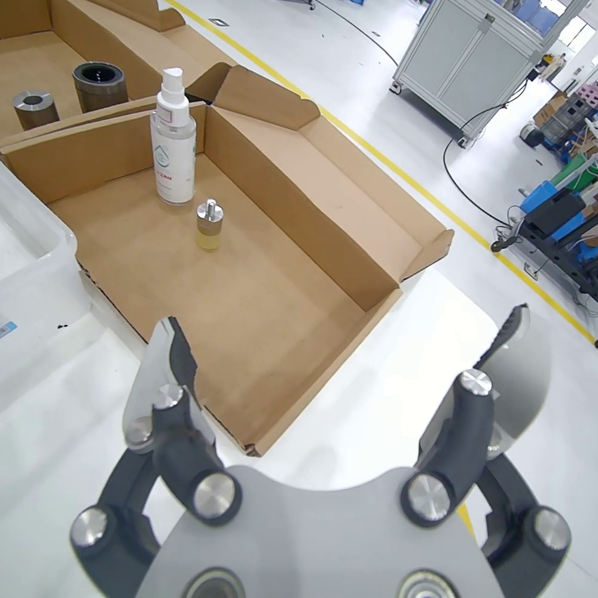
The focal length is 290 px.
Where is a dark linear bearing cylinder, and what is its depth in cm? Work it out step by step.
Pixel: (101, 84)
Edge pixels: (76, 90), (124, 77)
Size in pixels = √((124 − 76)² + (90 − 77)²) = 50 px
Physical size ≈ 5.2 cm
Distance from the camera = focal length × physical size ÷ size in pixels = 290 × 5.2 ÷ 50 = 30.2 cm
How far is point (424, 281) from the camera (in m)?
0.431
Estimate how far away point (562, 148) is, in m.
3.716
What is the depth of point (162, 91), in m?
0.235
